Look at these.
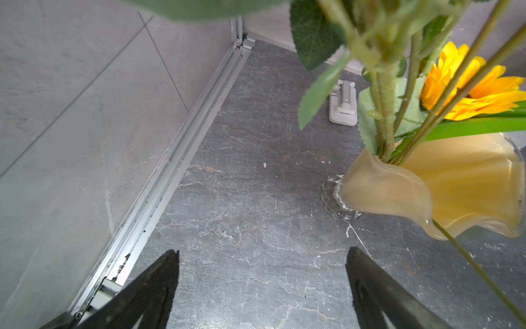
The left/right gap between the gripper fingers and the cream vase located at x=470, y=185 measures 21.7 cm to the right.
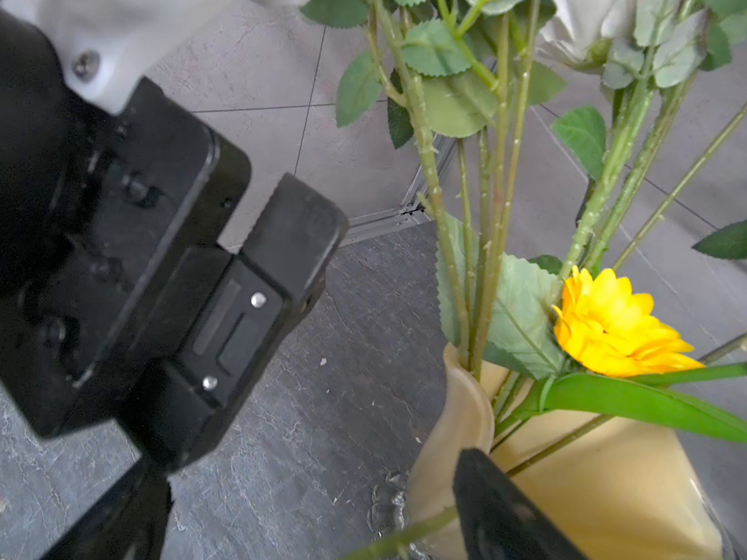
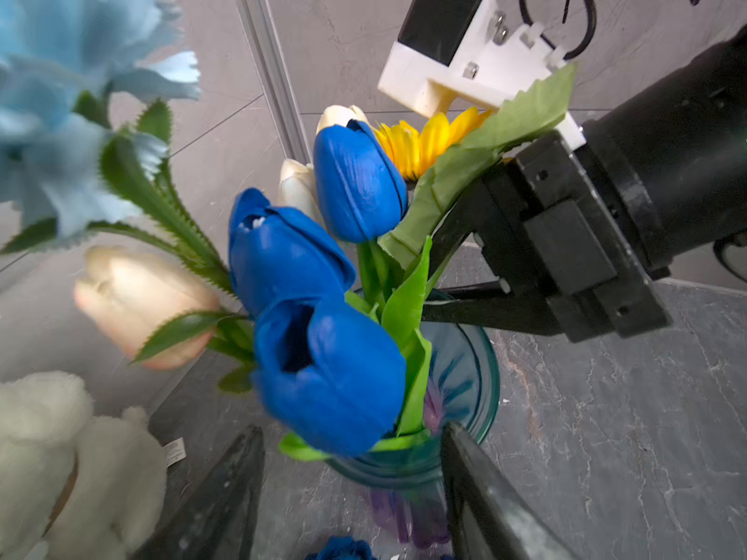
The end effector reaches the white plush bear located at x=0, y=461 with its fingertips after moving 24.0 cm to the left, 12.0 cm down and 7.3 cm forward.
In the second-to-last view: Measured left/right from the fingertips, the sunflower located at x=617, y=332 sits 15.1 cm to the right.
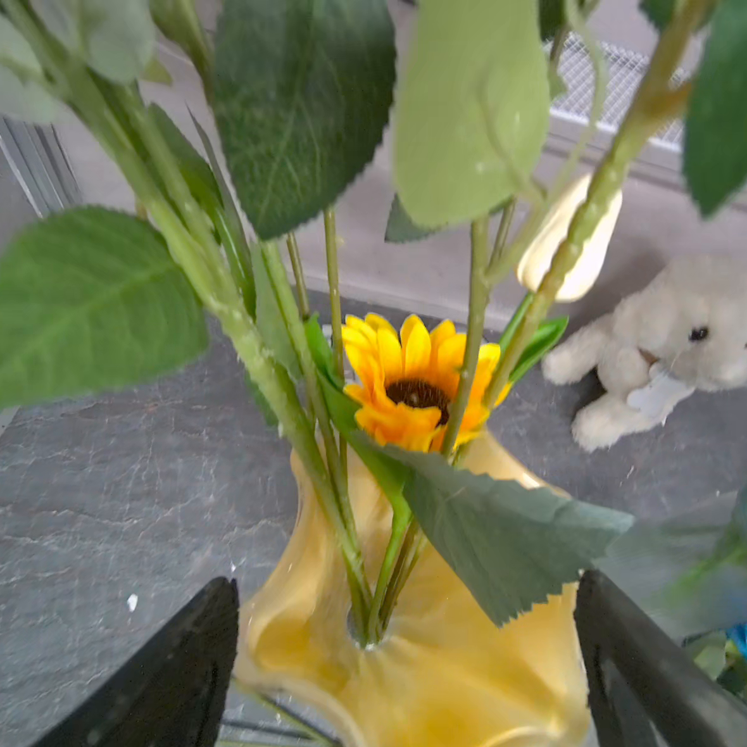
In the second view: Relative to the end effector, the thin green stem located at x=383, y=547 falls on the right.
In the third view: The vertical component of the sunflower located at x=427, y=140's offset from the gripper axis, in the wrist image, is 7.2 cm up.
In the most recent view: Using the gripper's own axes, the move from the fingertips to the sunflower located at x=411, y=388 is 0.2 cm to the right, 0.4 cm up and 8.3 cm forward.
